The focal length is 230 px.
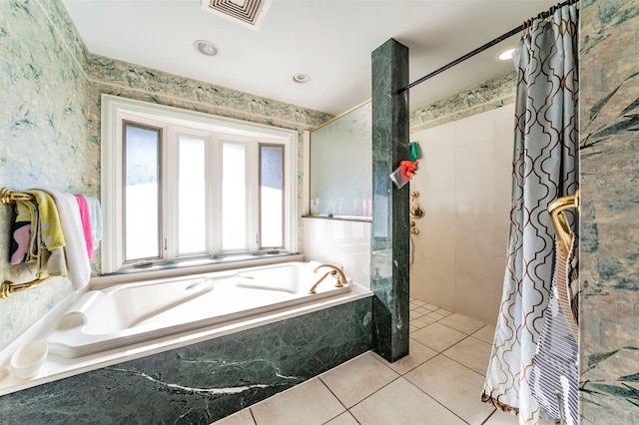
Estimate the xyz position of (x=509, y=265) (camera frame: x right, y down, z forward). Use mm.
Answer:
(1035, 291, 1273)

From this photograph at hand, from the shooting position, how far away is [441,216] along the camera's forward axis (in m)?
2.67

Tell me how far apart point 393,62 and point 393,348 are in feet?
7.00

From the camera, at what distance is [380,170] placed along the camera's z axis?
5.93 feet

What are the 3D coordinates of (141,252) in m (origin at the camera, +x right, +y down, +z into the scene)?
(-1.75, 0.40, 2.30)

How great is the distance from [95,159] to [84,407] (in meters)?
1.75

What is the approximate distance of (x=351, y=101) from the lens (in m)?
2.72

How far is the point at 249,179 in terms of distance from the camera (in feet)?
9.32

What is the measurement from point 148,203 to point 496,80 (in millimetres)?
3618

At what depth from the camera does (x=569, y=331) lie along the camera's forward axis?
77cm

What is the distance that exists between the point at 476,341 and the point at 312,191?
2.19m

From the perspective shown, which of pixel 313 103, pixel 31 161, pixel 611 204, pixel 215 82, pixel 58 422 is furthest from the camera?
pixel 313 103

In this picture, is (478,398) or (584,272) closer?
(584,272)

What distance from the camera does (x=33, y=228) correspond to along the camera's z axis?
3.56ft

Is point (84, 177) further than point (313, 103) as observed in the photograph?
No

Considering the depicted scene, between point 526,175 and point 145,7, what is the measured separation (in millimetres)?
2400

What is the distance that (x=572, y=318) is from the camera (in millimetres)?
698

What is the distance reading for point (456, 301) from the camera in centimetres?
255

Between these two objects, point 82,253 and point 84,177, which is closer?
point 82,253

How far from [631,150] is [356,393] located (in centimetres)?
166

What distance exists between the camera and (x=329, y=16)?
1.53m

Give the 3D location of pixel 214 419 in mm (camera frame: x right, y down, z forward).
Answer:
(-573, 1128, 1273)

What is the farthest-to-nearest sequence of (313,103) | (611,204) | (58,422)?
1. (313,103)
2. (58,422)
3. (611,204)
